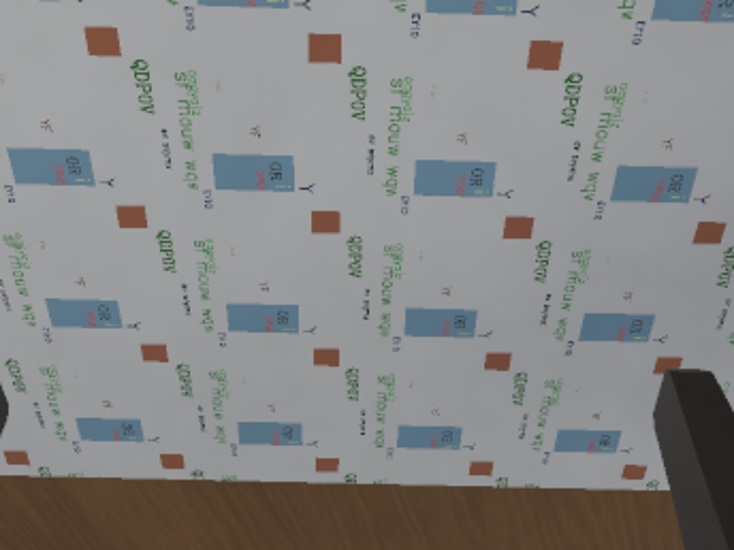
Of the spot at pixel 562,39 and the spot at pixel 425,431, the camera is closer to the spot at pixel 562,39.
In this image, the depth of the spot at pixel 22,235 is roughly 26 centimeters.
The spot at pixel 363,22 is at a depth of 21 centimeters.
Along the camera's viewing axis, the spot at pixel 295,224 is 25 centimeters out.
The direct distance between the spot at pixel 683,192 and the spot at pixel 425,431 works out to 12 centimeters.
